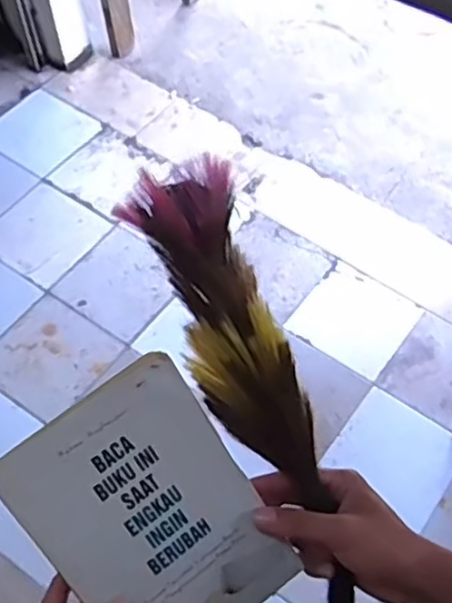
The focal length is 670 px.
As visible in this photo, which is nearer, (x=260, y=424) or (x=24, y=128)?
(x=260, y=424)

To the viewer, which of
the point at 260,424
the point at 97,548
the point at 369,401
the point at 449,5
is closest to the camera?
the point at 97,548

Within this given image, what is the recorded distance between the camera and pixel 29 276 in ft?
6.23

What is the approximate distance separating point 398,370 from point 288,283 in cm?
38.9

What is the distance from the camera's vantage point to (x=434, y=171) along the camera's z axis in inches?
82.01

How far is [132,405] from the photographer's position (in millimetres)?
446

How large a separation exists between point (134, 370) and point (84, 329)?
138.8 centimetres

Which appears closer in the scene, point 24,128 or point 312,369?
point 312,369

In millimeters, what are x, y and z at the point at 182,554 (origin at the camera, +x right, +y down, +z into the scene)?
(-30, 176, 451)

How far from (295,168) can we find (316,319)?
531 mm

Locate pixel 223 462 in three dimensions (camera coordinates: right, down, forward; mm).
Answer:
(-2, 115, 466)

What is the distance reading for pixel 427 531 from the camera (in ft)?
4.85

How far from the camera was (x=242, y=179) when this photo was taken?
6.763 ft

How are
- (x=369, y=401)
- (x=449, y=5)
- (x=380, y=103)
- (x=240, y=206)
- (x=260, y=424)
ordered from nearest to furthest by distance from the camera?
(x=260, y=424)
(x=449, y=5)
(x=369, y=401)
(x=240, y=206)
(x=380, y=103)

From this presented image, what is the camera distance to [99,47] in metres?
2.37

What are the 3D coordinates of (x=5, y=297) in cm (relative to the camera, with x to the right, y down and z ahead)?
(-59.4, -0.5, 186.0)

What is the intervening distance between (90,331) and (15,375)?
219mm

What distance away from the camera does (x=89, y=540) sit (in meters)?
0.43

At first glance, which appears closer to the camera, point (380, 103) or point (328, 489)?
point (328, 489)

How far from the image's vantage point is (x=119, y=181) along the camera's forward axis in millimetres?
2083

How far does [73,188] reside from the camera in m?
2.08

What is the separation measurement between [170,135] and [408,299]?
900mm

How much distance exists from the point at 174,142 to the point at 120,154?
171 millimetres
